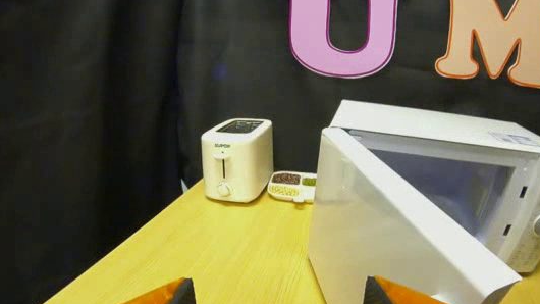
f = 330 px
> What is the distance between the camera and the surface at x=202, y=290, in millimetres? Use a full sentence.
Relative to the camera, the surface at x=202, y=290 sits at a depth of 403 mm.
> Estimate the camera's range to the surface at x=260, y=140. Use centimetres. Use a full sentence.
From the viewpoint of this photo, the surface at x=260, y=140 is 68.0 cm away.
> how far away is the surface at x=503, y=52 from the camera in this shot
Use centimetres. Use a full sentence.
The surface at x=503, y=52 sits 62.3 cm from the camera.
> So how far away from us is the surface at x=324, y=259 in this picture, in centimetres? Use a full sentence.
From the viewpoint of this photo, the surface at x=324, y=259 is 38.7 cm away.
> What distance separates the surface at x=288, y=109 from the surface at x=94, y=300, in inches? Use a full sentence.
The distance separating the surface at x=288, y=109 and the surface at x=94, y=300 is roughly 27.0 in.
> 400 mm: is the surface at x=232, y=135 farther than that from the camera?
Yes
